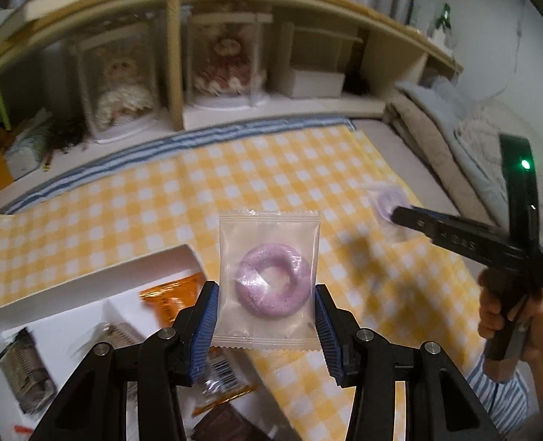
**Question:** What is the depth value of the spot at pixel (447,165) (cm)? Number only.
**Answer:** 45.4

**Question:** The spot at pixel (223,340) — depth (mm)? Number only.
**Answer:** 99

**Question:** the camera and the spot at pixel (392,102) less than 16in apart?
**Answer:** No.

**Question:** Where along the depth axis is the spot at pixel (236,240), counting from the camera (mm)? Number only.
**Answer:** 121

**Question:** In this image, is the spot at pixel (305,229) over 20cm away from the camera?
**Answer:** No.

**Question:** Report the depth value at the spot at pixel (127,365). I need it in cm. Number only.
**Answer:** 5.7

